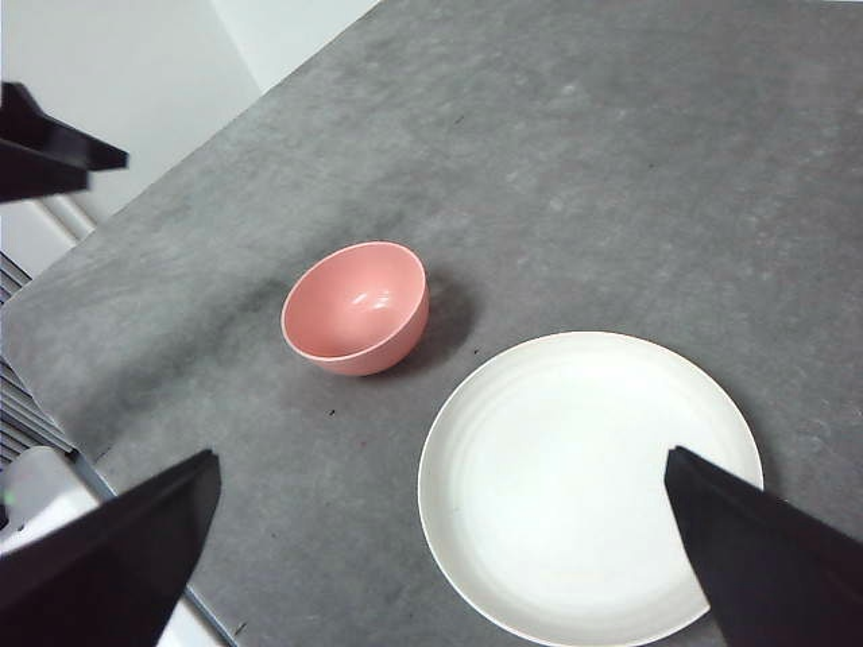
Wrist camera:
Would the hand remain short of the plate located at 549,529 following a 90 mm forward move along its axis?
=> Yes.
Is the gripper to the left of the bowl located at 355,313 in the image?
=> No.
How should I move — left/right, up/down — so the gripper aims at the plate located at 549,529? A rough figure will do.
=> I'd say 65 mm right and 179 mm down.
